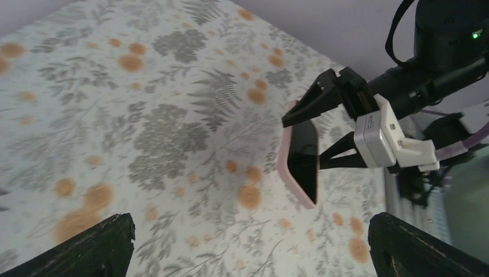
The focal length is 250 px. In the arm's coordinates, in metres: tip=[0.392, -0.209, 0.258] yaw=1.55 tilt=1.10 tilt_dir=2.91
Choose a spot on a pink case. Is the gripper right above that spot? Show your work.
Pink case: pixel (282, 168)
Spot straight below the gripper: below the image
Offset right in the image ≈ 0.083 m
Offset up in the image ≈ 0.100 m
Image right, in the arm's axes = (cos(yaw), sin(yaw)) = (cos(1.55), sin(1.55)) = (0.021, 1.000)
Image up, in the arm's axes = (-sin(yaw), cos(yaw)) = (-1.000, 0.021)
Move = offset right · image right + offset up · image up = 0.083 · (0.021, 1.000) + 0.100 · (-1.000, 0.021) = (-0.098, 0.085) m
Goal = tip + move = (0.392, -0.209) + (-0.098, 0.085) = (0.294, -0.124) m
Length of the move = √((-0.098)² + 0.085²) = 0.130 m
Lined up (within 0.02 m)? 0.130 ≥ 0.02, so no
